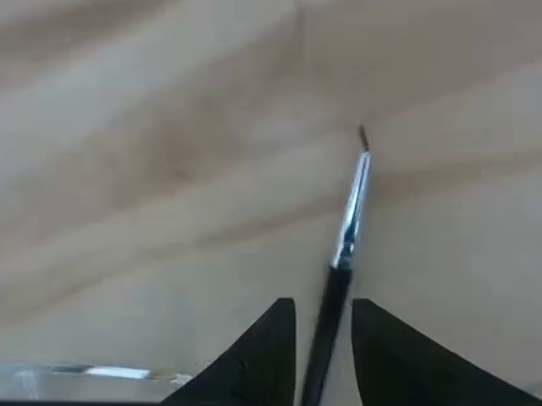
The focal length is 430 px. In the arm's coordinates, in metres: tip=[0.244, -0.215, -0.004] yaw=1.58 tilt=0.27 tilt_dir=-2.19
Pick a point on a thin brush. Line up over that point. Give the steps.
Thin brush: at (340, 251)
Going straight down, the gripper lands at: (327, 300)
Offset right in the picture ≈ 0.003 m
Offset up in the picture ≈ 0.014 m
Picture right, in the arm's axes = (cos(yaw), sin(yaw)) = (cos(1.58), sin(1.58)) = (-0.009, 1.000)
Picture up, in the arm's axes = (-sin(yaw), cos(yaw)) = (-1.000, -0.009)
Move = offset right * picture right + offset up * picture up = 0.003 * (-0.009, 1.000) + 0.014 * (-1.000, -0.009) = (-0.014, 0.003) m
New position = tip + move = (0.244, -0.215) + (-0.014, 0.003) = (0.230, -0.212) m
Distance to move = sqrt((-0.014)^2 + 0.003^2) = 0.014 m
Lined up before moving (within 0.02 m)? 0.014 < 0.02, so yes
